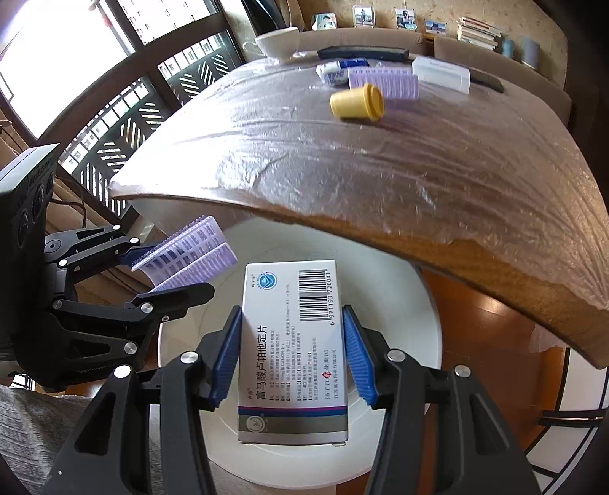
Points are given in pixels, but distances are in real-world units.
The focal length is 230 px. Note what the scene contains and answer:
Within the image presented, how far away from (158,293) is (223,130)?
0.673 ft

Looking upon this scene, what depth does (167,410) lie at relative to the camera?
4.9cm

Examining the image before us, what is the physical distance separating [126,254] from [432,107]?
0.995 ft

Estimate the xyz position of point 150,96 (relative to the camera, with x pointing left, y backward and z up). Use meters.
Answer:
(0.764, -0.849, 0.856)

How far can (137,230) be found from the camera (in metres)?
0.909

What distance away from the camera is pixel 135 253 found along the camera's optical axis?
140mm

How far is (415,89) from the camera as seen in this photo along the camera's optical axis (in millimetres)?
162

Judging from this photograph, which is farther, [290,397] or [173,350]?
[173,350]

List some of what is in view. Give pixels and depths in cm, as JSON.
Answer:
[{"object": "medicine box", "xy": [293, 350], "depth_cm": 10.2}]

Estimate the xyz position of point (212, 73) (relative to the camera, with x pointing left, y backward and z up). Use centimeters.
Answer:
(52.6, -109.2, 118.2)

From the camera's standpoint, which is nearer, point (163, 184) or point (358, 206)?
point (358, 206)

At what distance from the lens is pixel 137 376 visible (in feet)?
0.206

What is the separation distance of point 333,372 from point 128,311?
0.347 ft

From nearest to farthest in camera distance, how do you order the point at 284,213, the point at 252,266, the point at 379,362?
the point at 379,362 < the point at 252,266 < the point at 284,213

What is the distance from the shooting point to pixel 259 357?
0.329 ft

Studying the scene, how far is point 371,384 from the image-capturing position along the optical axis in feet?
0.222

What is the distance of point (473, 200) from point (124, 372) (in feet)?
0.664

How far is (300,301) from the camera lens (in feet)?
0.375
